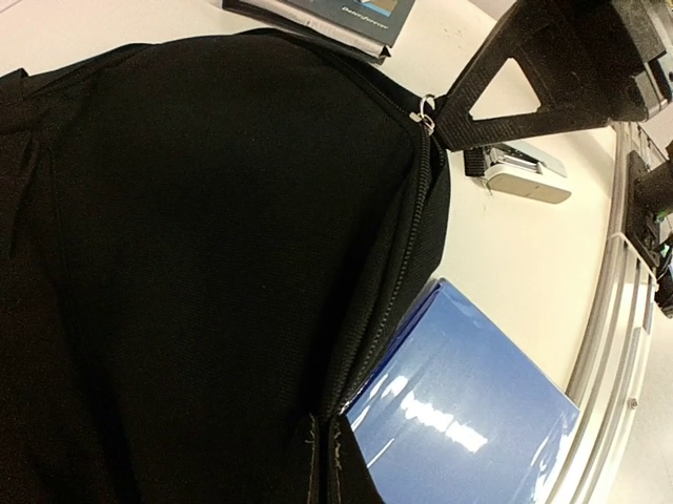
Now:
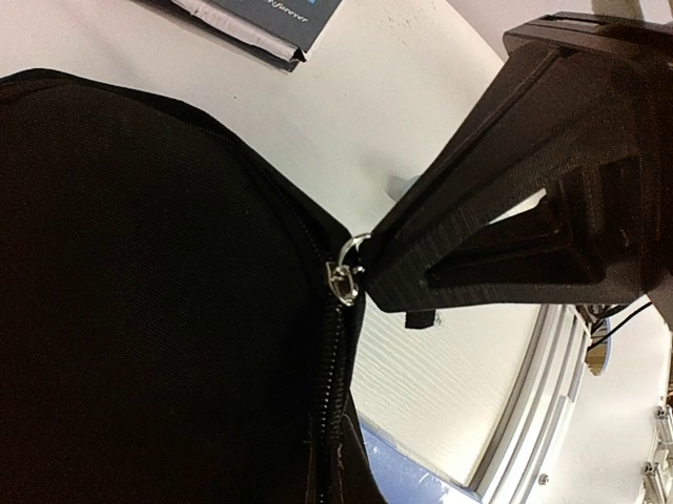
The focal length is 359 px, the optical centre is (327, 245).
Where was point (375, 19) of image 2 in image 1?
[434, 30]
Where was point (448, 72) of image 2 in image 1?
hidden
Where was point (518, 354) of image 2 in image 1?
[591, 283]
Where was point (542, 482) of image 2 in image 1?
[631, 405]
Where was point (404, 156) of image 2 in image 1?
hidden
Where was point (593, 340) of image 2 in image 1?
[660, 286]
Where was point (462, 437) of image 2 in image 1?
[551, 345]
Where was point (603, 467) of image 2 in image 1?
out of view
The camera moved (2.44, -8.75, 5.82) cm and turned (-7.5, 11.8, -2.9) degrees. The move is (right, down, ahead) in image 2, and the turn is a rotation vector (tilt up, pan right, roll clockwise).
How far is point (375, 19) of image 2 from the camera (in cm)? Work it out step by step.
Same point in image 1: (434, 30)
Lens distortion: too large to triangulate
Depth ≈ 29.8 cm
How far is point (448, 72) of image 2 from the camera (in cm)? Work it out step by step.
Same point in image 1: hidden, so can't triangulate
Depth ≈ 32.7 cm
